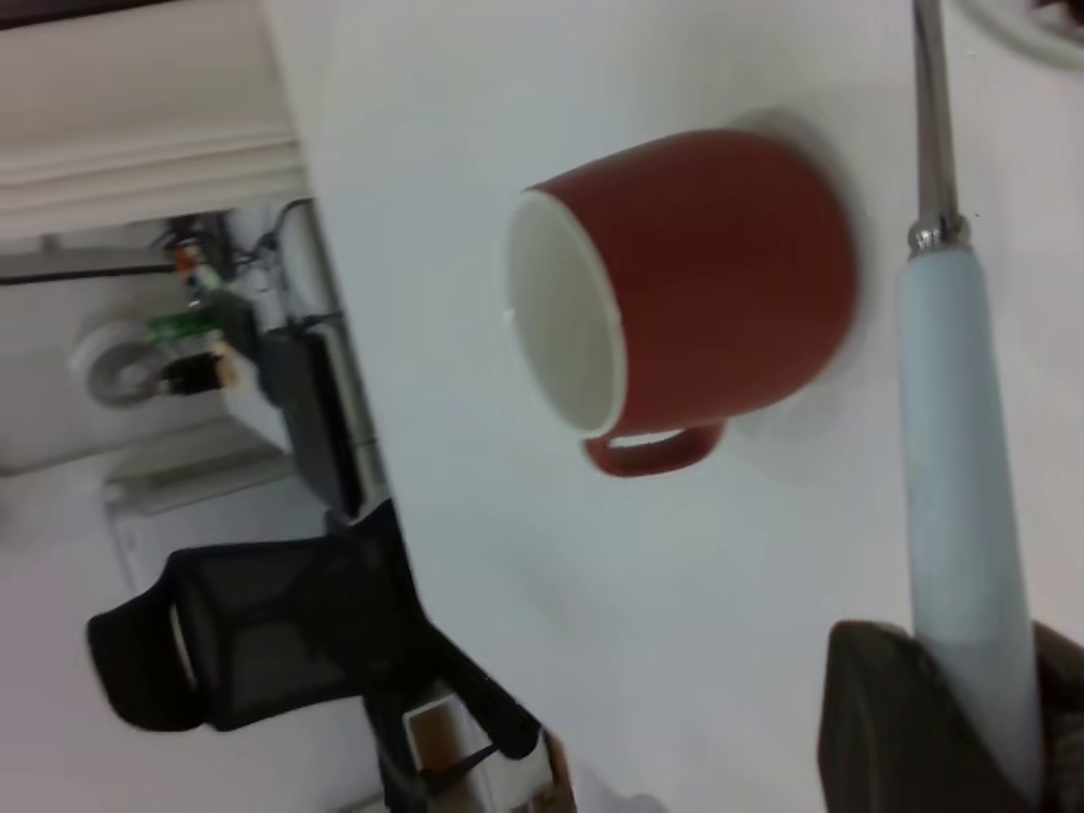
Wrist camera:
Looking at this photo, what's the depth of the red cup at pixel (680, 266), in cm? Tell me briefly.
In camera coordinates, the red cup at pixel (680, 266) has a depth of 29 cm.
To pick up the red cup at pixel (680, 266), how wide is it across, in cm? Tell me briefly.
The width across the red cup at pixel (680, 266) works out to 11 cm.
